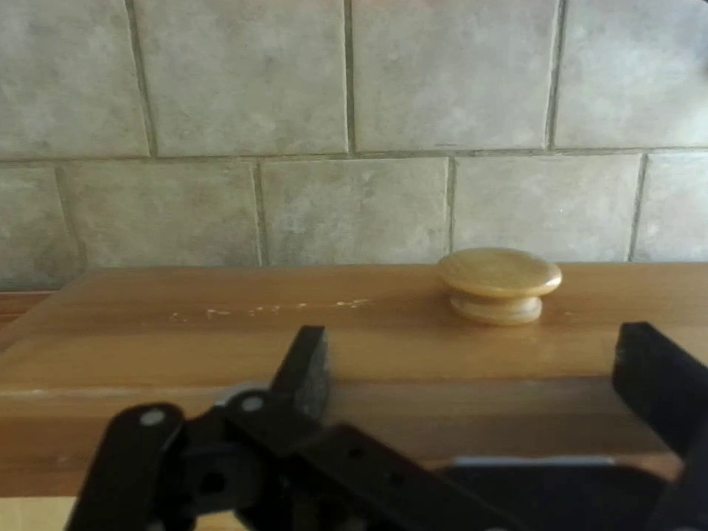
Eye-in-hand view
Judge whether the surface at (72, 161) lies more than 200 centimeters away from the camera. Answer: no
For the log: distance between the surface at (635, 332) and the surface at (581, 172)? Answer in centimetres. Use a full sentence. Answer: The surface at (635, 332) and the surface at (581, 172) sit about 75.6 centimeters from each other.
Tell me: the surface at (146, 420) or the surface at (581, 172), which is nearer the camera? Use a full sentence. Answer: Of the two, the surface at (146, 420) and the surface at (581, 172), the one nearest the camera is the surface at (146, 420).
